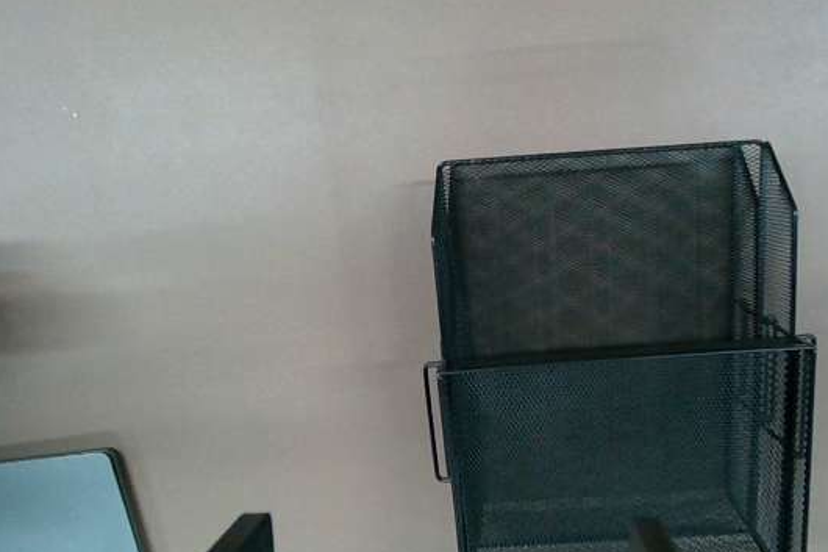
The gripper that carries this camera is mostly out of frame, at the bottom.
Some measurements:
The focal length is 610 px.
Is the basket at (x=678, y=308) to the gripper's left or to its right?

Right

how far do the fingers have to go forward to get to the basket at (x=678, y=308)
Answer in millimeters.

376 millimeters

